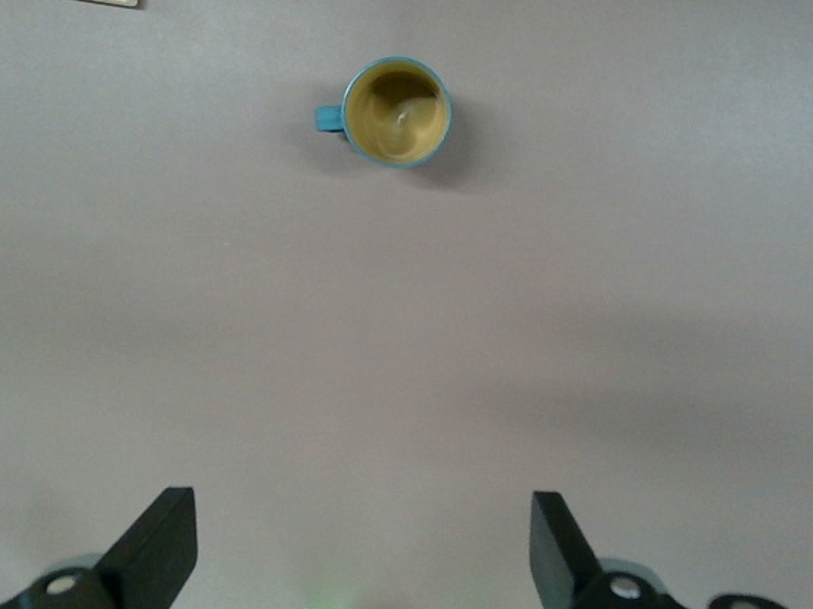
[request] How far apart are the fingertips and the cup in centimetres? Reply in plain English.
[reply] The cup sits 42.3 cm from the gripper's fingertips.
